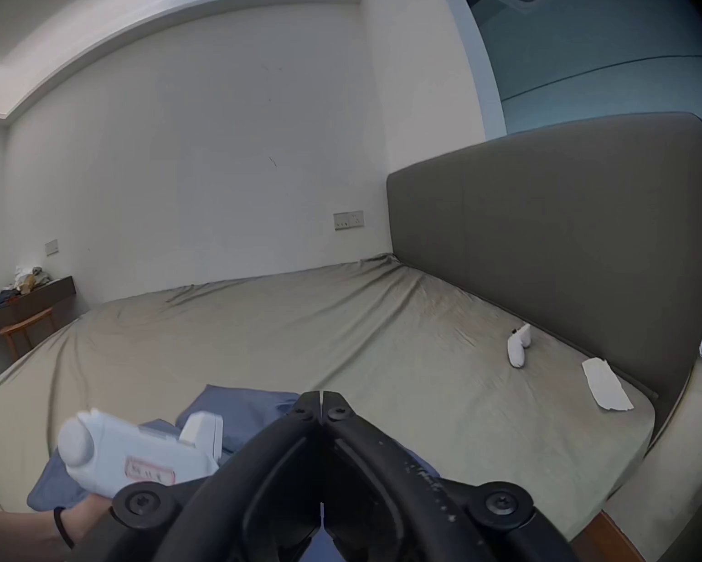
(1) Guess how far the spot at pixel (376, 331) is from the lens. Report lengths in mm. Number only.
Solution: 690
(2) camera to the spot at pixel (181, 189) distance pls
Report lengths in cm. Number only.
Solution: 122.0
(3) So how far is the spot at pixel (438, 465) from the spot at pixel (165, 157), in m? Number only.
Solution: 1.776
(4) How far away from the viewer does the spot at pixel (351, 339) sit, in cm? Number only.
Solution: 66.2
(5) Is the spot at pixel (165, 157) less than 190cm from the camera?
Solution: Yes.
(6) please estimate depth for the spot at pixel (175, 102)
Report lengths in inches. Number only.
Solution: 42.0
